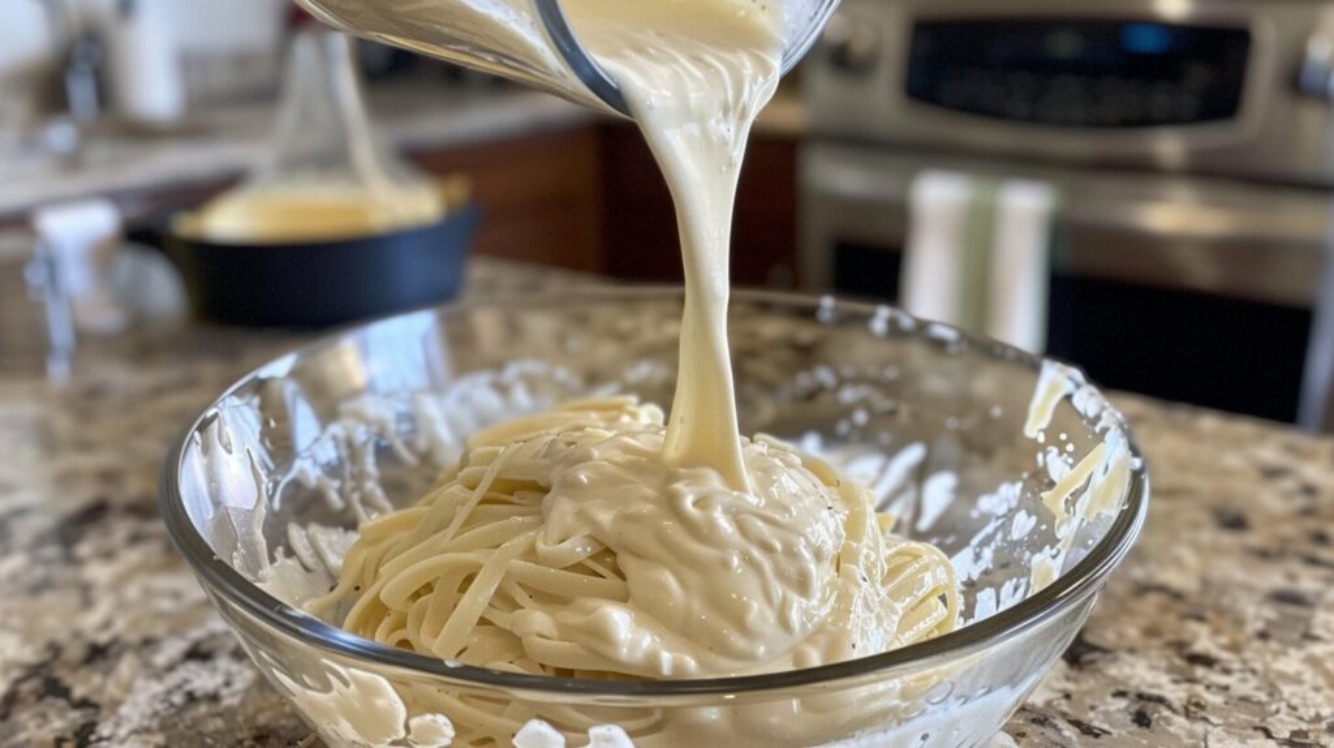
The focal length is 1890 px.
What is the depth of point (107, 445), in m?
1.393
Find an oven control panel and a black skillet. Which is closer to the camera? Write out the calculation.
Oven control panel: pixel (1079, 69), depth ≈ 217.1 cm
Black skillet: pixel (321, 275), depth ≈ 151.7 cm
Depths: 151.7 < 217.1
Answer: black skillet
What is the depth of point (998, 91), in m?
2.238
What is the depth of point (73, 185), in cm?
215.9
